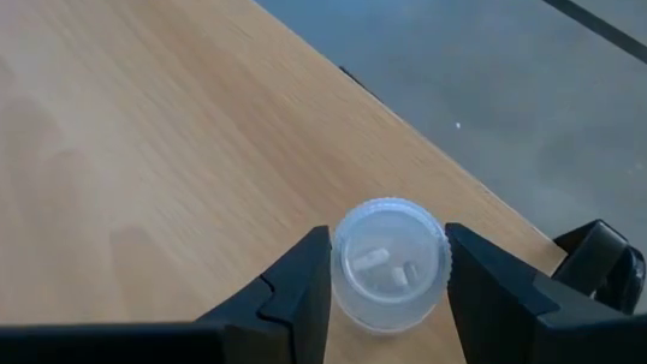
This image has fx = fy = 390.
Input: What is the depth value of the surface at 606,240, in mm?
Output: 127
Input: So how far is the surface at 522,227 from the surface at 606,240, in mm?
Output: 35
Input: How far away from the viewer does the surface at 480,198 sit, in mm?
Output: 164
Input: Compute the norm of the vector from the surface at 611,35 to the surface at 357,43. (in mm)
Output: 959
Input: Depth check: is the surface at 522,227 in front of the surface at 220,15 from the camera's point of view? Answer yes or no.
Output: Yes
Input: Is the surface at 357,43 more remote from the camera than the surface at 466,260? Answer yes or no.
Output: Yes
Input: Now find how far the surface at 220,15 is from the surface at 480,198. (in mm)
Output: 162
